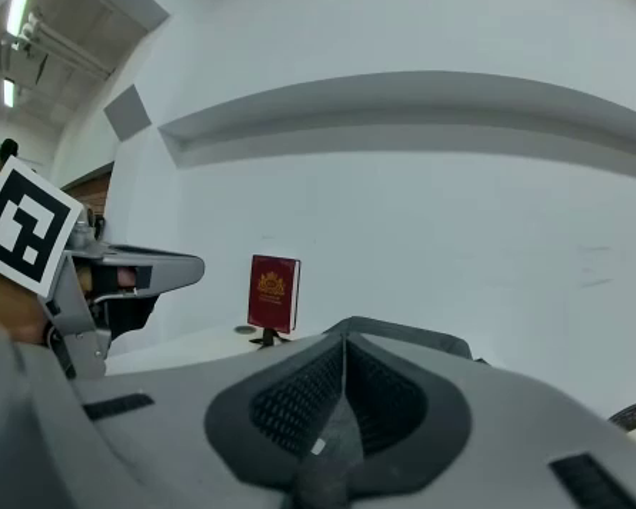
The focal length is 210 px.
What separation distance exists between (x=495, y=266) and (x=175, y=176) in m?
1.30

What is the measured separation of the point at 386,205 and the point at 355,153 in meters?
0.19

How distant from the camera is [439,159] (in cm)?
51.0

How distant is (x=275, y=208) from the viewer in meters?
0.70

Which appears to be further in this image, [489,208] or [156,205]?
[156,205]

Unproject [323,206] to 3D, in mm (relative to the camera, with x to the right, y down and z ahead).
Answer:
(16, -144, 641)

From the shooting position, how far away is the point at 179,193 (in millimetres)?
897

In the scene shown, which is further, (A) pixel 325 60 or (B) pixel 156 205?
(B) pixel 156 205

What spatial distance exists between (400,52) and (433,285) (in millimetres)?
638

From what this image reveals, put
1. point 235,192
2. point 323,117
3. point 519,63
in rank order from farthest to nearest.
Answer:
point 235,192, point 323,117, point 519,63

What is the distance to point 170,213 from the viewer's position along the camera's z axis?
3.016 ft

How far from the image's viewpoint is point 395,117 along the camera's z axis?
0.55m

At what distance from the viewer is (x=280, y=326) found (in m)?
0.65

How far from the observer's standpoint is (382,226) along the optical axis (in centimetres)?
57.9

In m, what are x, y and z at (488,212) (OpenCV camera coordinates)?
(0.455, -0.102, 0.469)

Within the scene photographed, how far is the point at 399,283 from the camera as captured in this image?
1.860 ft

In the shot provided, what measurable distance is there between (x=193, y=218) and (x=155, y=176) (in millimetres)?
284

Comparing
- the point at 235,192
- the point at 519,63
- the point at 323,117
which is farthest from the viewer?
the point at 235,192

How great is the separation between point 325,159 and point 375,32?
423 millimetres

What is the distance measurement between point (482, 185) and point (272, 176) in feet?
2.16

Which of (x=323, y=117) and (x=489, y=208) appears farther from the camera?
(x=323, y=117)

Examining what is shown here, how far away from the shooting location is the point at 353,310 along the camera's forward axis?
61.6cm

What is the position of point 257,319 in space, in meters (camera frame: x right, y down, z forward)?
(-0.191, 0.207, 0.682)
